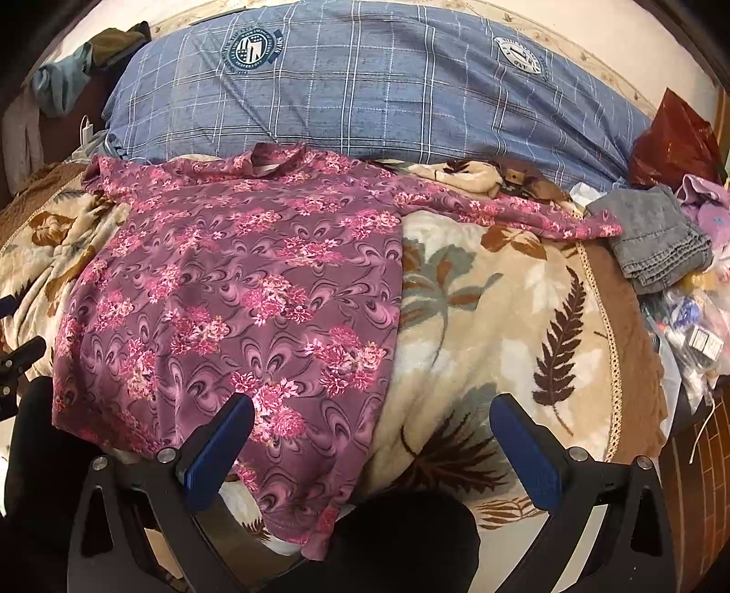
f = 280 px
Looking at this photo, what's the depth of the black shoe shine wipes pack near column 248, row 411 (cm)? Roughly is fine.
I'd need a view that shows the black shoe shine wipes pack, and this one doesn't.
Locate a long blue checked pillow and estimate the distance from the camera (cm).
column 365, row 86, 41 centimetres
